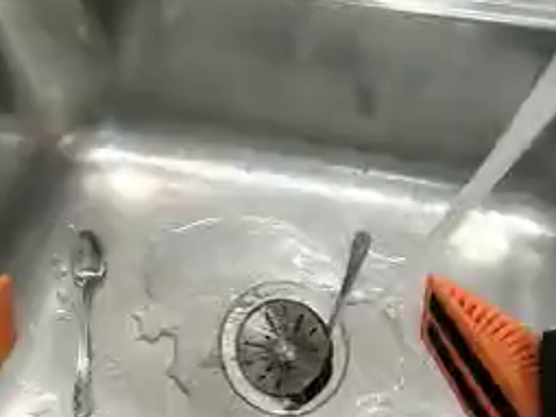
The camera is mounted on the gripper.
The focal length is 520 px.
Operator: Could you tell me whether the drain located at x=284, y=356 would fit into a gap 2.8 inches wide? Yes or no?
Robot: No
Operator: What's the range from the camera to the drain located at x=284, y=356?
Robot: About 45.7 centimeters
